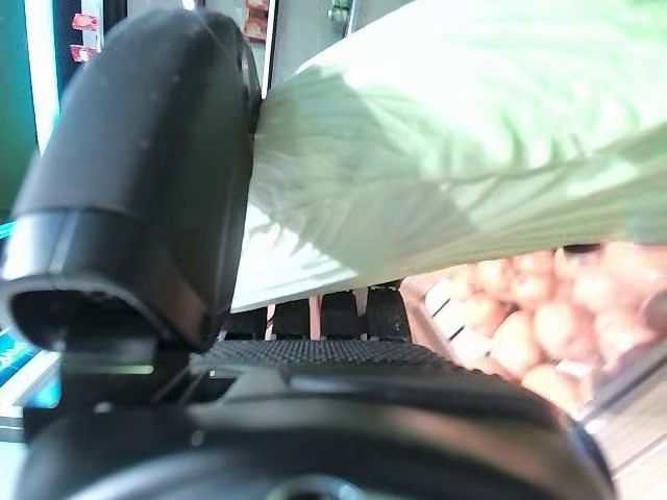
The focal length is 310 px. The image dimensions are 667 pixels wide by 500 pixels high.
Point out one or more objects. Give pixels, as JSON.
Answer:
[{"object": "pale leaf", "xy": [438, 135]}]

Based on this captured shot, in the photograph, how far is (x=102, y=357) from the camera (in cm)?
5.1

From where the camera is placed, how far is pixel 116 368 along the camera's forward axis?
0.051 m

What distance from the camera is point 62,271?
44 mm
